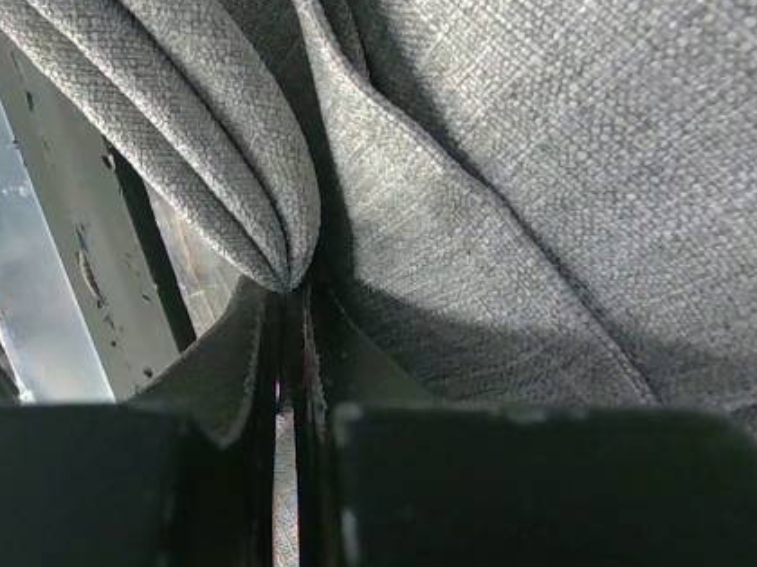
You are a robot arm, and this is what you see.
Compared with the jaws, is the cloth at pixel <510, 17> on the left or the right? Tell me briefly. Aligning the TCP with the cloth at pixel <510, 17> requires a shift to the right.
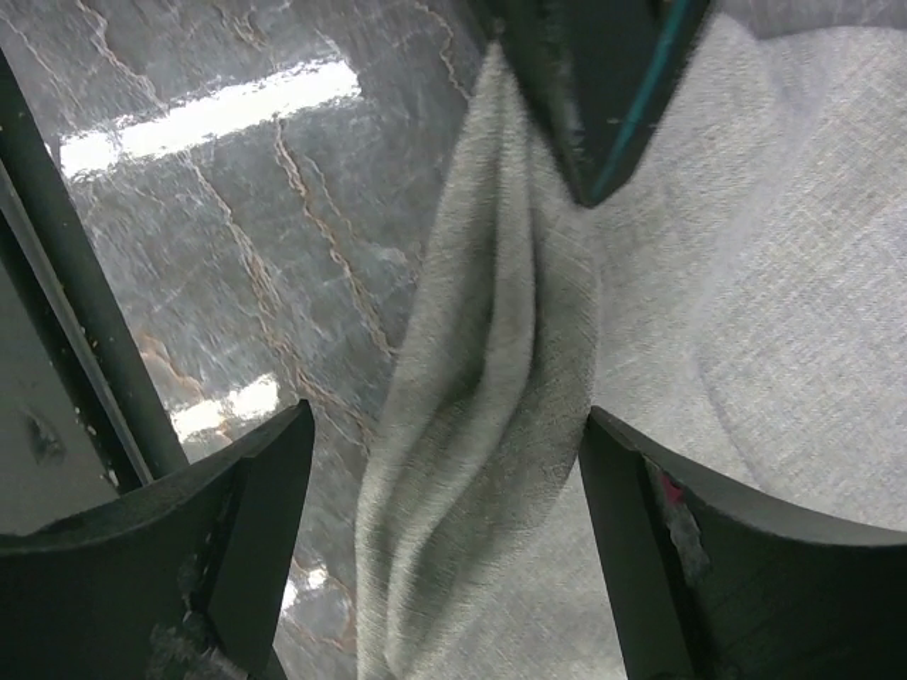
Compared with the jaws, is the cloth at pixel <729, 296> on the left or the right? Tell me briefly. Aligning the TCP with the cloth at pixel <729, 296> requires a shift to the right.
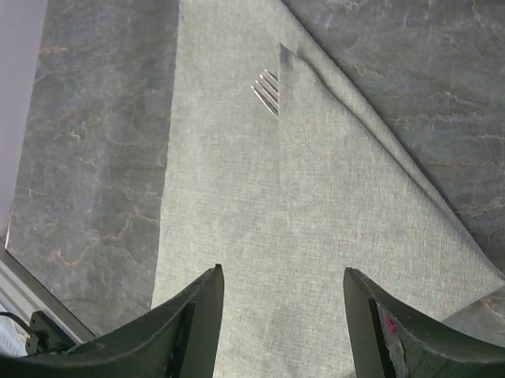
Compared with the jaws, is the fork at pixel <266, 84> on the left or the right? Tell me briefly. Aligning the TCP with the fork at pixel <266, 84> requires a shift to the left.
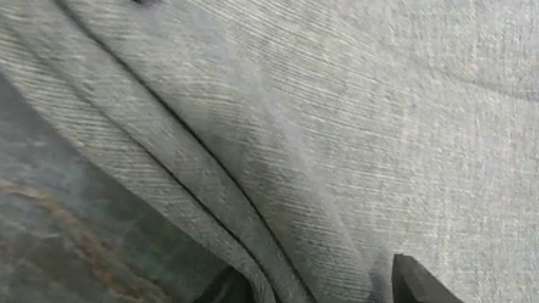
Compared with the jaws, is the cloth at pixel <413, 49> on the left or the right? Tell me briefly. Aligning the TCP with the cloth at pixel <413, 49> requires a shift to the right.
